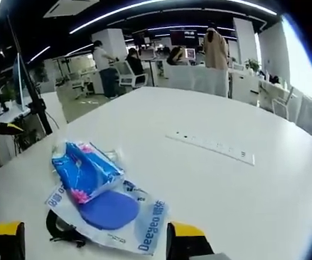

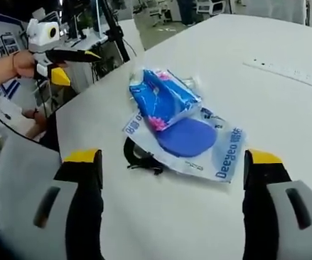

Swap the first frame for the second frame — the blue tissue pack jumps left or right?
right

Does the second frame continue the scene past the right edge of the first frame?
no

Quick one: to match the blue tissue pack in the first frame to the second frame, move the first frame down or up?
up

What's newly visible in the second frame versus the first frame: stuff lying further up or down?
down

